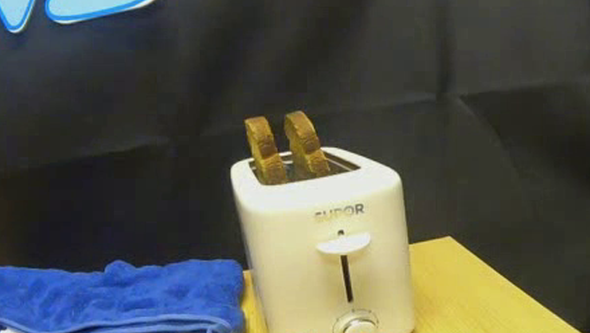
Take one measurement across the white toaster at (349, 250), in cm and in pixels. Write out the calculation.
Actual span ≈ 11.7 cm
Edges: (250, 266), (407, 241)
Span in pixels = √((407 − 250)² + (266 − 241)²) = 159 px
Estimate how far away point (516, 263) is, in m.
0.544
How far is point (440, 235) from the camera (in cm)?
58.2
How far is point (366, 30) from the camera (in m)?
0.518
